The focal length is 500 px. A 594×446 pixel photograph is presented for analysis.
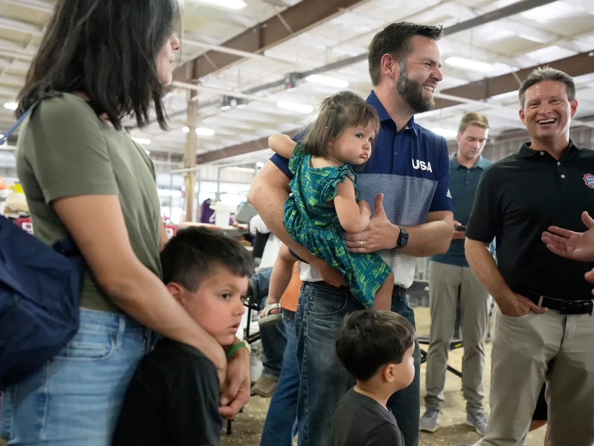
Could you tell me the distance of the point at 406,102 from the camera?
1.73 metres

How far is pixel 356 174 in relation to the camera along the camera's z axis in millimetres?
1648

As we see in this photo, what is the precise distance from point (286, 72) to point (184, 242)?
10.3 m

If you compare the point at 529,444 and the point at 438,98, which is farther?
the point at 438,98

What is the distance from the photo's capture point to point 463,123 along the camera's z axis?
12.3ft

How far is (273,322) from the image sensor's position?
7.52ft

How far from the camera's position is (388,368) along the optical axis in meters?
1.65

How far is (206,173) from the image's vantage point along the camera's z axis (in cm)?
2310

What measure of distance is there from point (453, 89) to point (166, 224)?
7660 millimetres

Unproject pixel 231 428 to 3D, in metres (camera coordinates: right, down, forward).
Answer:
(-0.41, 1.27, 3.12)

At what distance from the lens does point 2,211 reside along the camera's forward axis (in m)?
3.09

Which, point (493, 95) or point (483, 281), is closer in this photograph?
point (483, 281)

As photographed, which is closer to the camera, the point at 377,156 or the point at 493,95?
the point at 377,156

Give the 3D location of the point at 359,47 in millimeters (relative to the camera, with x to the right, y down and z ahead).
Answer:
(1102, -3120, 8941)

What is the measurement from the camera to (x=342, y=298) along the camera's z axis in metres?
1.62

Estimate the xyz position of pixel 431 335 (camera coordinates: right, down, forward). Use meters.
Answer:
(0.96, 0.80, 3.60)

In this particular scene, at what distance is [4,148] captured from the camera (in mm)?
15632

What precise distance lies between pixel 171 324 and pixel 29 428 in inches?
12.0

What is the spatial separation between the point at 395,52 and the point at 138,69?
1.06 m

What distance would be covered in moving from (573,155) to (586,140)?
1303 cm

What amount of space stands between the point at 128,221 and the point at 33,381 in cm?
33

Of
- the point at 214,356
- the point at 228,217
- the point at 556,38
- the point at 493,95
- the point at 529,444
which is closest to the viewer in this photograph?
the point at 214,356

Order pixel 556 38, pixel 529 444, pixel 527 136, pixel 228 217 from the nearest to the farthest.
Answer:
pixel 529 444 < pixel 228 217 < pixel 556 38 < pixel 527 136
